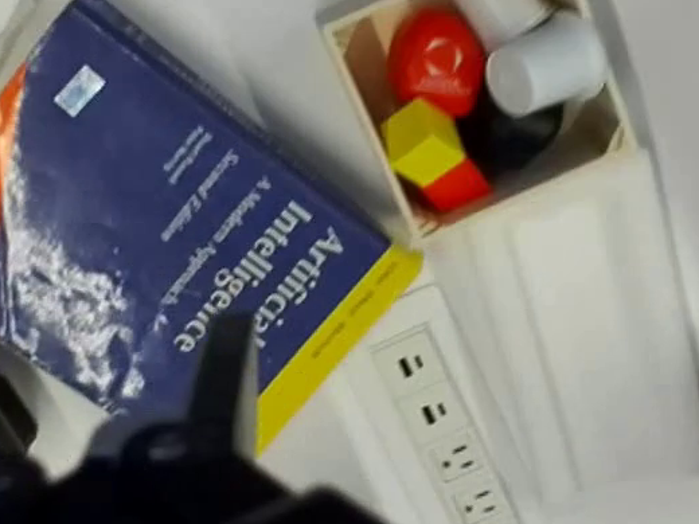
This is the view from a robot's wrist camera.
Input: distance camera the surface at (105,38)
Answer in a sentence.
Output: In this image, the depth of the surface at (105,38) is roughly 522 millimetres.
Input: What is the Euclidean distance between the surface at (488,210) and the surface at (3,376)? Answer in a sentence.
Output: The segment joining the surface at (488,210) and the surface at (3,376) has a length of 319 millimetres.
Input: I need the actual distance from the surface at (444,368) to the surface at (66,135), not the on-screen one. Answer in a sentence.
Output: The actual distance between the surface at (444,368) and the surface at (66,135) is close to 281 millimetres.
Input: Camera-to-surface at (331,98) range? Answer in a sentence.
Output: Along the camera's viewing axis, the surface at (331,98) is 581 millimetres out.
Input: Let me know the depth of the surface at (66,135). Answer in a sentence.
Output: The distance between the lens and the surface at (66,135) is 532 millimetres.
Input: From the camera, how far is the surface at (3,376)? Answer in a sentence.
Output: From the look of it, the surface at (3,376) is 618 millimetres from the camera.
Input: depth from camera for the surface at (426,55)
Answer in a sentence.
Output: From the look of it, the surface at (426,55) is 535 millimetres from the camera.
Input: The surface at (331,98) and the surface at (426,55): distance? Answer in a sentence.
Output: Measured in 3D, the distance from the surface at (331,98) to the surface at (426,55) is 72 millimetres.
